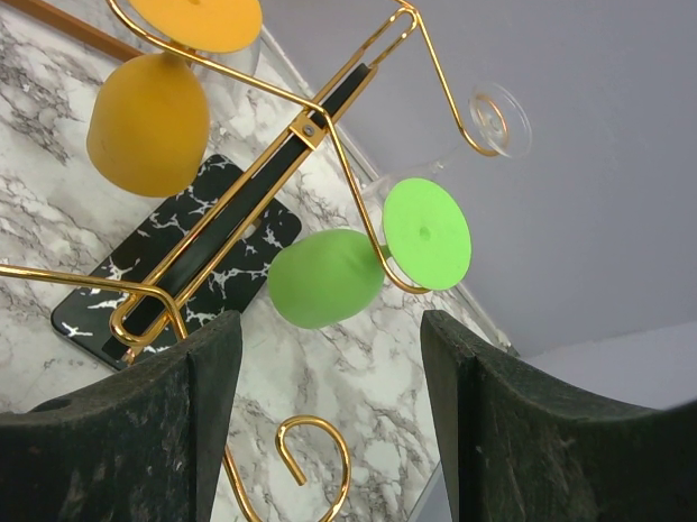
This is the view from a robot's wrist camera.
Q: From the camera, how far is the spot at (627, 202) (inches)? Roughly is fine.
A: 20
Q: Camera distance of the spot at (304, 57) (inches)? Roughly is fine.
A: 26
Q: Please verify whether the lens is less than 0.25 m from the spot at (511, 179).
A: nope
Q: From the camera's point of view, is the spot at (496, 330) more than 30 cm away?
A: yep
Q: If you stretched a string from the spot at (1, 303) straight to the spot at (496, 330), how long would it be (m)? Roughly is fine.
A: 0.66
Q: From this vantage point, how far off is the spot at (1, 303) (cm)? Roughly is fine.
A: 39
